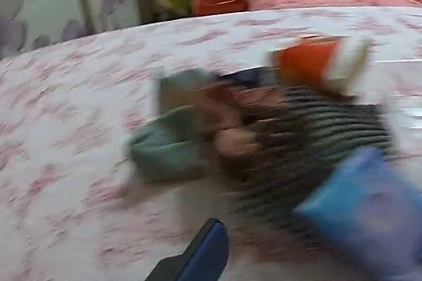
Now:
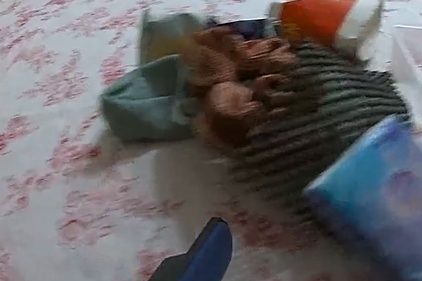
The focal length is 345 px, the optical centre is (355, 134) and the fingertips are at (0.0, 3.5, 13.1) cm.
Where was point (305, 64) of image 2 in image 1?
[294, 108]
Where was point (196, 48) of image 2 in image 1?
[203, 100]
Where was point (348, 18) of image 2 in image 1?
[332, 61]
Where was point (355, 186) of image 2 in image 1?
[337, 207]
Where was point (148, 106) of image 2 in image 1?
[168, 151]
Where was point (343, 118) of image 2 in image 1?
[330, 151]
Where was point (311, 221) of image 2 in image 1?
[309, 238]
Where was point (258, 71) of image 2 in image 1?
[256, 116]
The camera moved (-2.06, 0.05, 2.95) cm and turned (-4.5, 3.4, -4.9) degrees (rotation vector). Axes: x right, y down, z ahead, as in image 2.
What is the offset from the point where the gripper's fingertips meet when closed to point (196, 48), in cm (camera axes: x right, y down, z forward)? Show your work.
Same point in image 1: (203, 100)
Lens distortion: too large to triangulate
Depth by eye ≈ 15.9 cm
Right of the camera ≈ -8.1 cm
Down from the camera ≈ -4.4 cm
From the fingertips = (right, down, depth) − fingertips = (-8.1, -4.4, 15.9) − (0.0, 3.5, 13.1) = (-8.1, -7.9, 2.8) cm
Between the fingers? no
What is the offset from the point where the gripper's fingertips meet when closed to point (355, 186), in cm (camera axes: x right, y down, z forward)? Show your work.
Same point in image 1: (337, 207)
Lens distortion: small
With the camera's turn undone = (337, 207) rotated by (4.5, -3.4, 4.9) degrees = (312, 177)
Shift in x = 312 − 355 = -43 px
Pixels from centre = 312 − 355 = -43 px
Depth = (focal length × move right − pixels from centre × move ahead) / shift = (345 × (-2.06) − (-43) × 2.95) / (-43) = (-710.7 − (-126.85)) / (-43) = -583.85 / (-43) = 13.6 cm
Right of the camera = (x − centre x) × depth / focal length = (355 − 355) × 13.6 / 345 = 0.0 cm
Down from the camera = (y − centre y) × depth / focal length = (186 − 134) × 13.6 / 345 = 2.0 cm
From the fingertips = (right, down, depth) − fingertips = (0.0, 2.0, 13.6) − (0.0, 3.5, 13.1) = (0.0, -1.5, 0.5) cm
Between the fingers? maybe
